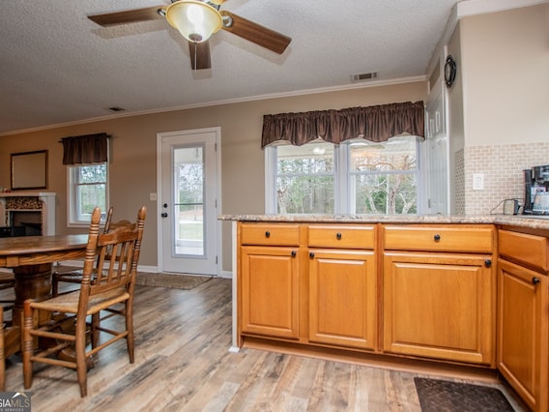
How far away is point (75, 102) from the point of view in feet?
13.1

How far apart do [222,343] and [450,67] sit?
9.05ft

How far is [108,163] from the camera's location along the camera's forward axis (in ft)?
15.4

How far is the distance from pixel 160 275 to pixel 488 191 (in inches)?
158

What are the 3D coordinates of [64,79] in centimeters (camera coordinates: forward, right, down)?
(329, -236, -142)

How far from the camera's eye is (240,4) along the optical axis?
2096 mm

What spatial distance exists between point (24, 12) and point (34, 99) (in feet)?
7.18

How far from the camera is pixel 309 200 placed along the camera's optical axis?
148 inches

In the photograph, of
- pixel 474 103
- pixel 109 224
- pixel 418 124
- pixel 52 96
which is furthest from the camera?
pixel 52 96

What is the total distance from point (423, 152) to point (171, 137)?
3435mm

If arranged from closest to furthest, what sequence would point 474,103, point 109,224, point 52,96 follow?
point 474,103 < point 109,224 < point 52,96

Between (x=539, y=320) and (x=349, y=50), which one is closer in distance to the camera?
(x=539, y=320)

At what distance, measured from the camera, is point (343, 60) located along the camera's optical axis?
2908 millimetres

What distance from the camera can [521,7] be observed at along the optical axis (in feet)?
6.40

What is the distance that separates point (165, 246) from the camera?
172 inches

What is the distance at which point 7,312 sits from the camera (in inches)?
107

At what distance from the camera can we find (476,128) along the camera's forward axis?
2048 millimetres

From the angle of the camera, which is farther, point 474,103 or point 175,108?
point 175,108

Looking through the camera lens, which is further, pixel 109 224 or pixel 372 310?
pixel 109 224

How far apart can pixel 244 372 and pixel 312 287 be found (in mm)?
642

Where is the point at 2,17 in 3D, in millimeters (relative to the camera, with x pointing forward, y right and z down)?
(2221, -2050, -1418)

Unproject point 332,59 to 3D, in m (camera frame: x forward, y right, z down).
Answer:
(2.89, 0.58, -1.47)

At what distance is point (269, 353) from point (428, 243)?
123 centimetres
